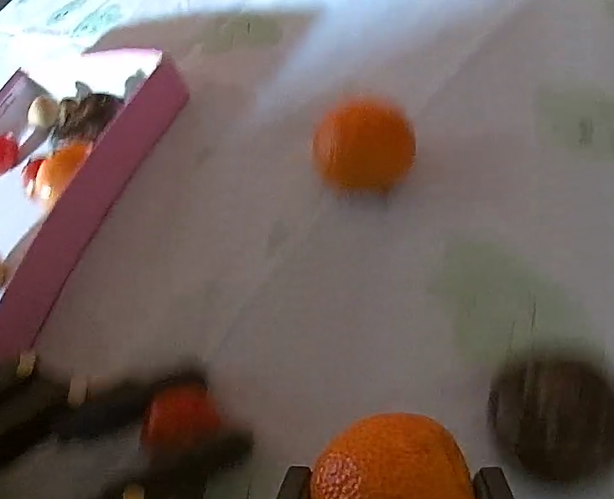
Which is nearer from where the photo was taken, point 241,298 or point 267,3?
point 241,298

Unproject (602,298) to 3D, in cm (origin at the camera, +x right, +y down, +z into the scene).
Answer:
(10.2, 1.4, 15.8)

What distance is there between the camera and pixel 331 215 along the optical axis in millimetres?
208

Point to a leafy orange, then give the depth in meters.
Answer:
(391, 478), 0.089 meters

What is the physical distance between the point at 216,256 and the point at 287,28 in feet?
0.502

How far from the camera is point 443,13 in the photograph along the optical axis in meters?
0.256

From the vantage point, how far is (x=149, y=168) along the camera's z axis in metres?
0.257

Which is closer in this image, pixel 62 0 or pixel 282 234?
pixel 282 234

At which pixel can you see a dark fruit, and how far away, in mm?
(559,420), 124 mm

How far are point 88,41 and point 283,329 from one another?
0.329 meters

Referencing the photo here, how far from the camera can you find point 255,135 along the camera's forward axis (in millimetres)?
244

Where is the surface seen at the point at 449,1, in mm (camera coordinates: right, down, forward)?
(73, -144, 261)

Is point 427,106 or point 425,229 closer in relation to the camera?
point 425,229

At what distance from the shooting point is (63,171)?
23.2 centimetres

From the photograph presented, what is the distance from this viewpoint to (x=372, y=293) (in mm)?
185

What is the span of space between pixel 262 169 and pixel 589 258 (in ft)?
0.468

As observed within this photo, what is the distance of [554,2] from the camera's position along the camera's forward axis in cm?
24.1

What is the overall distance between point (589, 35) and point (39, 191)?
288 millimetres

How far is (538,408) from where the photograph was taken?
0.419 feet
